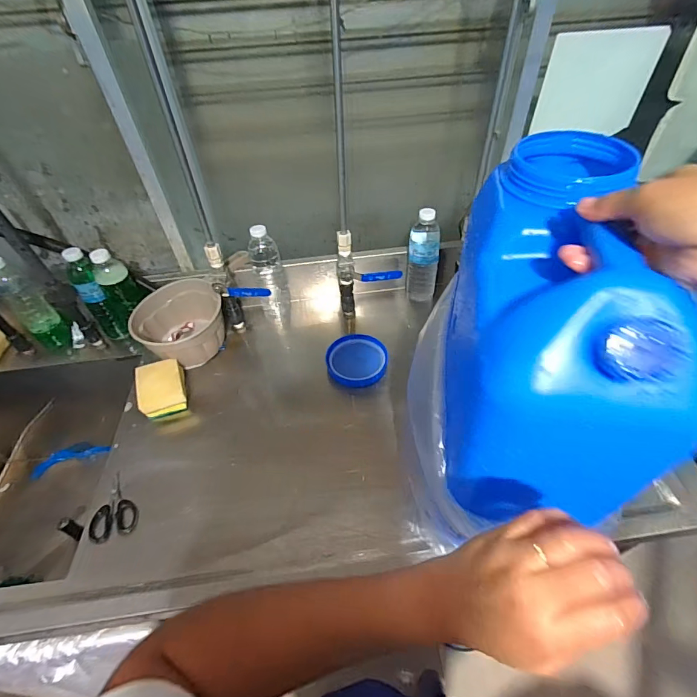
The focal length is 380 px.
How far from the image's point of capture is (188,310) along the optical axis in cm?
84.1

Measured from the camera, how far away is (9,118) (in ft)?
2.373

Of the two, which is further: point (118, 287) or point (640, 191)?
point (118, 287)

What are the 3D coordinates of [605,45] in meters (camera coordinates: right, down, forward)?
(0.448, -0.529, 0.667)

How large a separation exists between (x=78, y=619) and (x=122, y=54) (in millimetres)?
883

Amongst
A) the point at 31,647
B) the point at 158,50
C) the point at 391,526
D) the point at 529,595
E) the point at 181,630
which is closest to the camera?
the point at 529,595

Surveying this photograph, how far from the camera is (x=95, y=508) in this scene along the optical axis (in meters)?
0.612

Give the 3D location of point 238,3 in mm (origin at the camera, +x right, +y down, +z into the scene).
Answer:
(-238, -749, 829)

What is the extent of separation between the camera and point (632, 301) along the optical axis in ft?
0.803

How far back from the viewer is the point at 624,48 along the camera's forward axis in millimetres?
674

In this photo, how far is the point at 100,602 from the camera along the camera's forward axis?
519mm

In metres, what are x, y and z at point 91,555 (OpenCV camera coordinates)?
(-0.378, 0.303, 0.561)

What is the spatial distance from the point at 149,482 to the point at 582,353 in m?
0.653

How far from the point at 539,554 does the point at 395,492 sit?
14.86 inches

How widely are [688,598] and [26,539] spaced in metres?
2.063

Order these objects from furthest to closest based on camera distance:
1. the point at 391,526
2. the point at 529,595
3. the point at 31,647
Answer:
the point at 31,647
the point at 391,526
the point at 529,595

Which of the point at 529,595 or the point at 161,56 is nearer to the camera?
the point at 529,595

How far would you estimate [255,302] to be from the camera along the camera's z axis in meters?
0.954

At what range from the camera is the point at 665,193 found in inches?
9.06

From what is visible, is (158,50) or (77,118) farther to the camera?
(77,118)

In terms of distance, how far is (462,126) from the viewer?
924 millimetres

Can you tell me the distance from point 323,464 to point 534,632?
430 millimetres

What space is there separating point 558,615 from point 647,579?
1.576m
